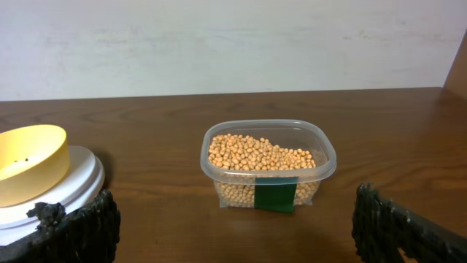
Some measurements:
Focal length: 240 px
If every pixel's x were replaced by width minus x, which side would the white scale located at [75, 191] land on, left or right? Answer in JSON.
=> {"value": "right"}
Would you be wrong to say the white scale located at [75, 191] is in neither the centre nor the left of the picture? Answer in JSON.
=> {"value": "yes"}
